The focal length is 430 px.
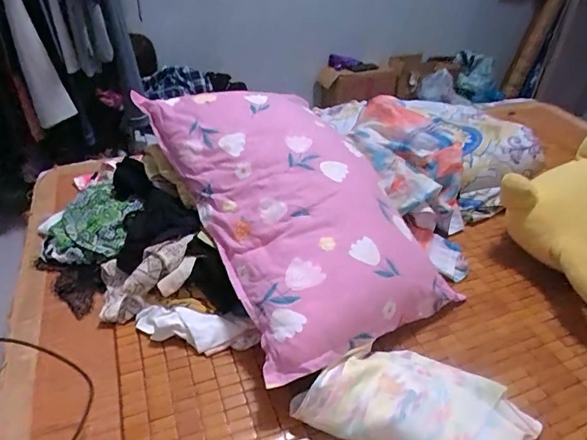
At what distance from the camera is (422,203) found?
36.09 inches

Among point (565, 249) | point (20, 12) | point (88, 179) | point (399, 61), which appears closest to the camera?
point (565, 249)

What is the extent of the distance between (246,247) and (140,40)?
1.40 metres

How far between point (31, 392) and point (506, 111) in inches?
64.55

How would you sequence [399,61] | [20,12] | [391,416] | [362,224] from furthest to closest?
1. [399,61]
2. [20,12]
3. [362,224]
4. [391,416]

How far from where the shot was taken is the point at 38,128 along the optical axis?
1.41 metres

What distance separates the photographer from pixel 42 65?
134.3 cm

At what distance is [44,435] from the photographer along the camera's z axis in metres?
0.60

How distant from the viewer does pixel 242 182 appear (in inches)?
31.00

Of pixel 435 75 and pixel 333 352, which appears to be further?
pixel 435 75

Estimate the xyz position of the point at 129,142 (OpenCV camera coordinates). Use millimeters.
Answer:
(-696, -331, 1824)

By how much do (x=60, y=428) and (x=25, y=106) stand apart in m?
1.13

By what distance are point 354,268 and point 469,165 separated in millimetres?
510

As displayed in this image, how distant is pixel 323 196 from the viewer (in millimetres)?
757

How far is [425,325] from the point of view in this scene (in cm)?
76.2

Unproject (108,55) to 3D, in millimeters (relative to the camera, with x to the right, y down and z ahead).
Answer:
(-596, -532, 1386)

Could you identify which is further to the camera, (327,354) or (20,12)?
(20,12)

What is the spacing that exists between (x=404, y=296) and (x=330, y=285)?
0.14m

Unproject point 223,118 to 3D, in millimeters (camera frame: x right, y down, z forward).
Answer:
(-142, -205, 869)

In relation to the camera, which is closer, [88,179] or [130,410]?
[130,410]

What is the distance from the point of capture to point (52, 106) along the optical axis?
1406 mm

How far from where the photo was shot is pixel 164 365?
69.6cm

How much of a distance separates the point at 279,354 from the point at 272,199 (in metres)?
0.26
